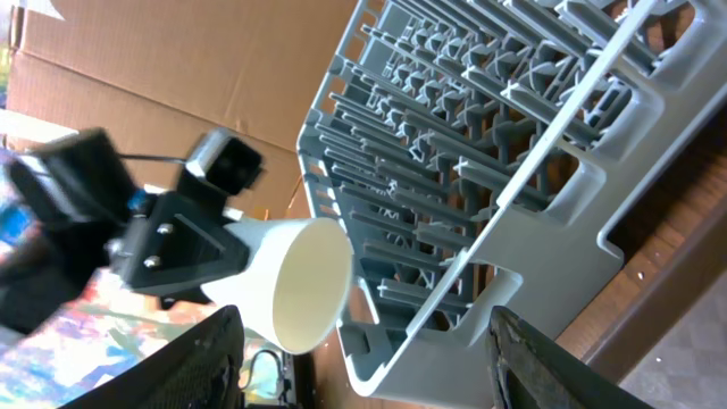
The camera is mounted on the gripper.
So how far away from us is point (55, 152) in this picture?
251 millimetres

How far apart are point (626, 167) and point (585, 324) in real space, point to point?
101 millimetres

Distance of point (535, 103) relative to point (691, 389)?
161 millimetres

